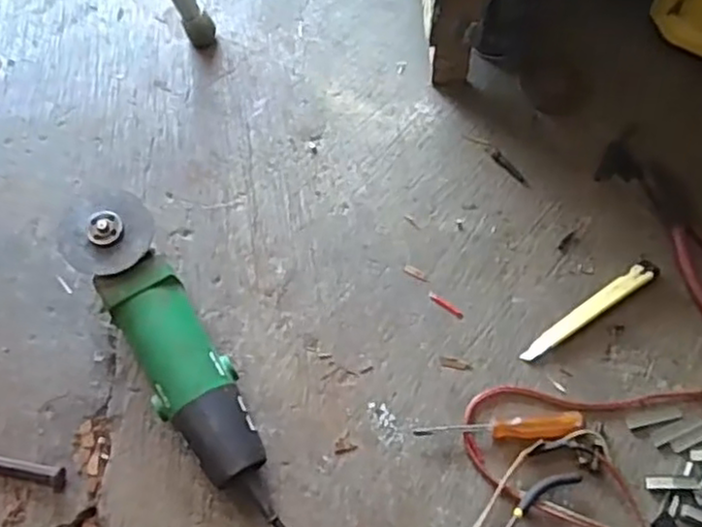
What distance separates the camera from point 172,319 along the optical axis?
0.584m

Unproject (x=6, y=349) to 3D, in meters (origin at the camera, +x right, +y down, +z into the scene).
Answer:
(-0.308, 0.077, 0.625)

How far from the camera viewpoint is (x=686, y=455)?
59.5 centimetres

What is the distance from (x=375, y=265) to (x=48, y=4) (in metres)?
0.492

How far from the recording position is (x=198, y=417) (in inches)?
21.79

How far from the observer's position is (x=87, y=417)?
0.607m

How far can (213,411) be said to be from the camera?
0.556 metres

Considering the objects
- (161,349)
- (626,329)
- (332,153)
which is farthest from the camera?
(332,153)

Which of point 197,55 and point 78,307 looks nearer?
point 78,307

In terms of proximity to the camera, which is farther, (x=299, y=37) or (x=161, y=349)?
(x=299, y=37)

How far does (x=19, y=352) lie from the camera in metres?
0.628

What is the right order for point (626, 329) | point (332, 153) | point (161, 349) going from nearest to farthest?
point (161, 349) < point (626, 329) < point (332, 153)

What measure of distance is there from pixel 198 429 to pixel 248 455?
45 mm

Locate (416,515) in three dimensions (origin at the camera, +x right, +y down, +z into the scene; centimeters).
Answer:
(5.4, 20.9, 57.6)

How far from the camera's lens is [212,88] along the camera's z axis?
0.751m

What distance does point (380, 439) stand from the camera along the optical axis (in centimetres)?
60.1

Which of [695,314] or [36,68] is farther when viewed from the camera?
[36,68]

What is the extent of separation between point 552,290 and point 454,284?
0.301ft

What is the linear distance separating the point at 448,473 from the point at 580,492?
111mm

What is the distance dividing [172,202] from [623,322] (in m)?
0.447

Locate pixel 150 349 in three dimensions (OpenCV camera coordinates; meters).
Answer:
(-0.162, 0.070, 0.566)

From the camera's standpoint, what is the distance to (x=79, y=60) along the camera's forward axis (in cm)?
76.2

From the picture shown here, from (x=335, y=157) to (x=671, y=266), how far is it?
0.344 meters
